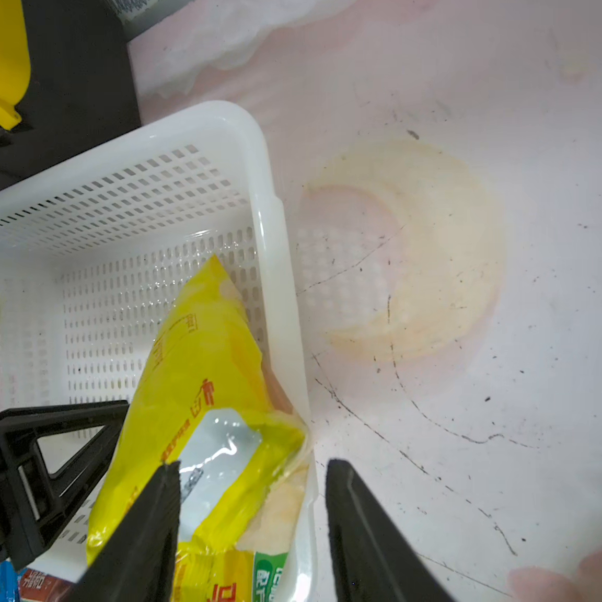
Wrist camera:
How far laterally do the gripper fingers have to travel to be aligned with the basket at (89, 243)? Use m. left 0.16
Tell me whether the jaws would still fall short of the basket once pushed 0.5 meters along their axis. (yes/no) No.
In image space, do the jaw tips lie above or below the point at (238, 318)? Below.
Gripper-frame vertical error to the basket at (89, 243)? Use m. down 0.04
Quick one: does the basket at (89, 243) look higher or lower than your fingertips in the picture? Higher.
